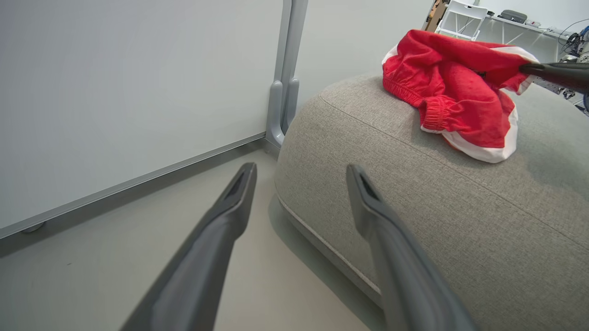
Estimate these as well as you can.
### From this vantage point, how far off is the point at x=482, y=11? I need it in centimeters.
258.4 centimeters.

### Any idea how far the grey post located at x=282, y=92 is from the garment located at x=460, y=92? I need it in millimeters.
480 millimeters.

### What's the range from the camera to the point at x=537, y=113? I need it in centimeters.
38.2 centimeters.

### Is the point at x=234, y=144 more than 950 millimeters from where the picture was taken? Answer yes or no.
No.

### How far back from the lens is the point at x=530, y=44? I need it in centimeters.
272.4 centimeters.

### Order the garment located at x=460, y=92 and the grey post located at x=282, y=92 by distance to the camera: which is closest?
The garment.

